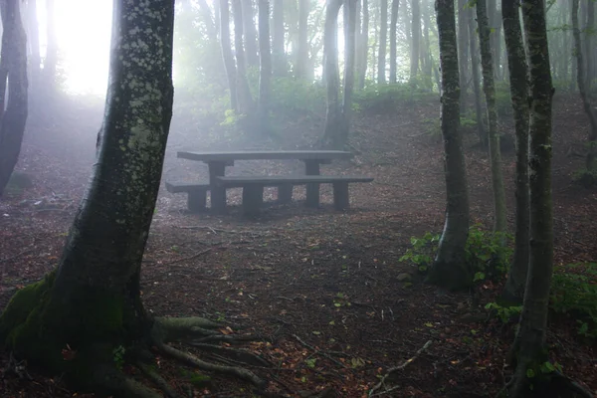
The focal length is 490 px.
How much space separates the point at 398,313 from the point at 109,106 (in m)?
3.88

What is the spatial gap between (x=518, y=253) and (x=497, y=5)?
30055mm

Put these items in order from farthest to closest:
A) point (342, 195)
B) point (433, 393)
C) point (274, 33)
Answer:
1. point (274, 33)
2. point (342, 195)
3. point (433, 393)

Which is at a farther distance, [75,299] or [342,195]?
[342,195]

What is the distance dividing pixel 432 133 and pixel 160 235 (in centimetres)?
1137

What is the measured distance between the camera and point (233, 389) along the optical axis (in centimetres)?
399

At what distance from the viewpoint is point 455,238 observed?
6.18m

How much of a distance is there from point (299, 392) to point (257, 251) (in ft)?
10.8

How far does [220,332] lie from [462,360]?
2.44 meters

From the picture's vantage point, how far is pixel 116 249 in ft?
12.1

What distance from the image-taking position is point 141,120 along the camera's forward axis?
145 inches

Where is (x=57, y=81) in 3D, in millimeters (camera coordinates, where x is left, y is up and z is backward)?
(10095, 4933, -20312)

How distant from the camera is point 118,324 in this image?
373 cm

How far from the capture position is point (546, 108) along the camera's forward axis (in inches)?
158

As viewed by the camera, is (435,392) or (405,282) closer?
(435,392)

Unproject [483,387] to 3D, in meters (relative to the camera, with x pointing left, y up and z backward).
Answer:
(-1.73, -1.76, -4.54)

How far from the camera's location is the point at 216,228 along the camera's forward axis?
8562 millimetres

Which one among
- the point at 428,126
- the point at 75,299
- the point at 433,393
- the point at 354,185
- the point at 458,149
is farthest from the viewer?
the point at 428,126

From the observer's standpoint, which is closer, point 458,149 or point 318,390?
point 318,390

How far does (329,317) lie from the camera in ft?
18.1

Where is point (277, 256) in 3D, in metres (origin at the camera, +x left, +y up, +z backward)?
(0.31, -0.84, -7.11)

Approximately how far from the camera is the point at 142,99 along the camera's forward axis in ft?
12.1

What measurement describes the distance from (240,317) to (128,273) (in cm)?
172
